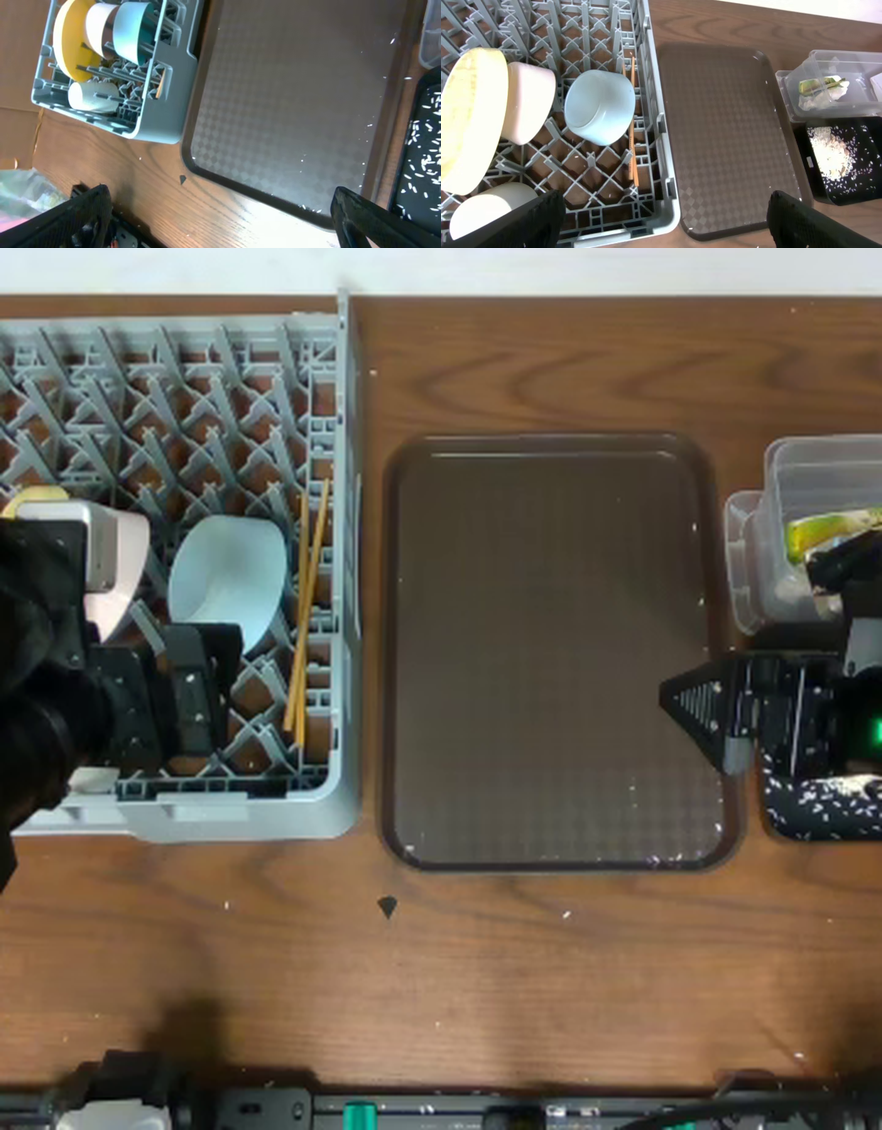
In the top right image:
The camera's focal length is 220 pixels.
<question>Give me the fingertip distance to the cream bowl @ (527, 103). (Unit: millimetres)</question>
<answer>That's about 258mm.</answer>
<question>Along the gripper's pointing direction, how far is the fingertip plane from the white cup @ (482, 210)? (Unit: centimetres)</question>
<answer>Estimated 10.4cm.</answer>
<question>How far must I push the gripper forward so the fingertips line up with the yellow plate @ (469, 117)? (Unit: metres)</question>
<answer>It's 0.131m.</answer>
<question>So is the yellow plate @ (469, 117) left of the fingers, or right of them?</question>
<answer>Left.</answer>
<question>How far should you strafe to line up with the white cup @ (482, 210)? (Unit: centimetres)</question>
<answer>Looks like 19.6cm left.</answer>
